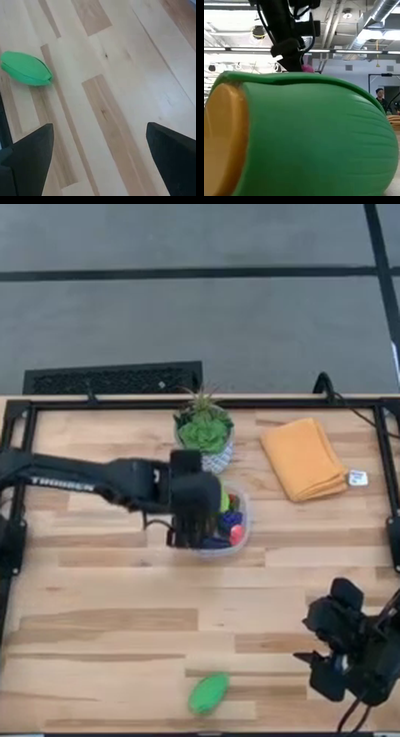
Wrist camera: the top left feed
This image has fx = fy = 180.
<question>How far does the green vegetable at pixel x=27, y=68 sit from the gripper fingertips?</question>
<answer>Approx. 20.5 centimeters.</answer>
